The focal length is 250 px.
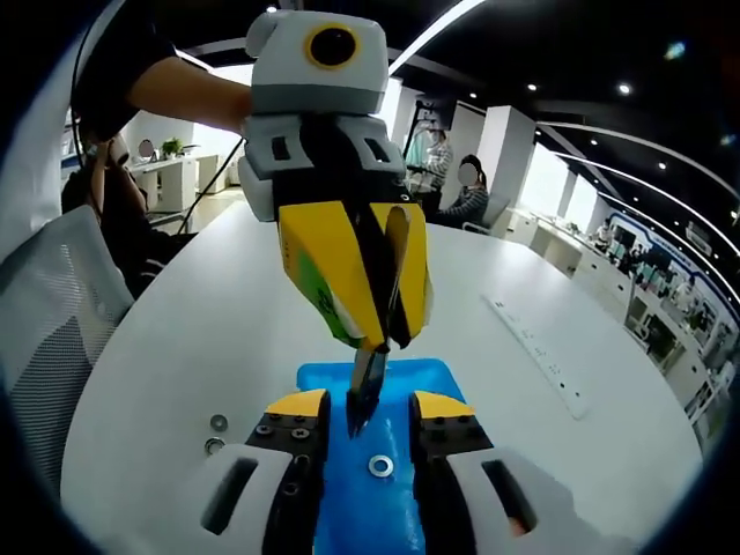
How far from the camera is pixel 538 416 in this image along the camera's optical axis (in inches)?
8.01

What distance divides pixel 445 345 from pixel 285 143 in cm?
28.2

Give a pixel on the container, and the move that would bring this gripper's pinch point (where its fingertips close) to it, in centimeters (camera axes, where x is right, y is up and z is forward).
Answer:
(399, 383), offset (2.0, -2.4, 7.1)

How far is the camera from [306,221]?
68 mm

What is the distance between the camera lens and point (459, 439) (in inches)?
2.59

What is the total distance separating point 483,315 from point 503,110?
176.52 inches

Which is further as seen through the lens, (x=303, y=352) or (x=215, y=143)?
(x=215, y=143)

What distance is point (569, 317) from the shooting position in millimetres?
439

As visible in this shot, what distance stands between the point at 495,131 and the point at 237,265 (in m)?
4.563

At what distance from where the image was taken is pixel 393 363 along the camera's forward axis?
0.187m

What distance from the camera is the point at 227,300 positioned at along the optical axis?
0.280 metres

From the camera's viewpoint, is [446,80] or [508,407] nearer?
[508,407]

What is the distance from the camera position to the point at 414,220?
0.275 feet

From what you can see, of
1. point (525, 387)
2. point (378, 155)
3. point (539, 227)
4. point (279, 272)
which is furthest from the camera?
point (539, 227)

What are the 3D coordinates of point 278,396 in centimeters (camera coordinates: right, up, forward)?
(-8.3, -10.0, 18.9)

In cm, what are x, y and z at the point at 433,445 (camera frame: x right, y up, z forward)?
(2.0, -5.3, 6.5)

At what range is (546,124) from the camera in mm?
2788

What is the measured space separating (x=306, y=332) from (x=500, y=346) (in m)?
0.265
